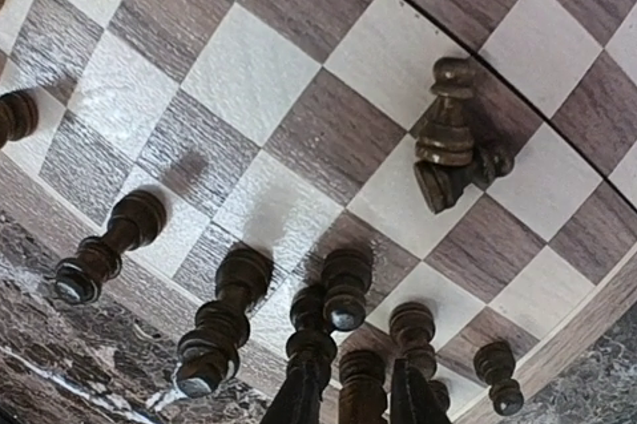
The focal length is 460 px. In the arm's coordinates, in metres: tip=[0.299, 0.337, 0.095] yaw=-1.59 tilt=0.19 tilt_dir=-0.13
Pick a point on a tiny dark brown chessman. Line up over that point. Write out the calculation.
Tiny dark brown chessman: at (136, 221)
Going straight down, the gripper lands at: (352, 324)
Error right in the picture: about -0.064 m
Error up in the picture: about 0.024 m
Picture right, in the arm's axes = (cos(yaw), sin(yaw)) = (cos(-1.59), sin(-1.59)) = (-0.019, -1.000)
Picture up, in the arm's axes = (-sin(yaw), cos(yaw)) = (1.000, -0.019)
Move = error right * picture right + error up * picture up = -0.064 * (-0.019, -1.000) + 0.024 * (1.000, -0.019) = (0.025, 0.064) m
New position = tip + move = (0.299, 0.337) + (0.025, 0.064) = (0.324, 0.401) m
Length of the move = sqrt(0.025^2 + 0.064^2) = 0.069 m
Lined up already (within 0.02 m)? 0.069 >= 0.02, so no
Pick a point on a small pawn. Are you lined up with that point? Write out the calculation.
Small pawn: at (494, 360)
Going straight down, the gripper lands at: (352, 324)
Error right in the picture: about 0.051 m
Error up in the picture: about -0.034 m
Picture right, in the arm's axes = (cos(yaw), sin(yaw)) = (cos(-1.59), sin(-1.59)) = (-0.019, -1.000)
Picture up, in the arm's axes = (-sin(yaw), cos(yaw)) = (1.000, -0.019)
Move = error right * picture right + error up * picture up = 0.051 * (-0.019, -1.000) + (-0.034) * (1.000, -0.019) = (-0.035, -0.050) m
New position = tip + move = (0.299, 0.337) + (-0.035, -0.050) = (0.264, 0.287) m
Length of the move = sqrt((-0.035)^2 + (-0.050)^2) = 0.061 m
Lined up (within 0.02 m)? 0.061 >= 0.02, so no
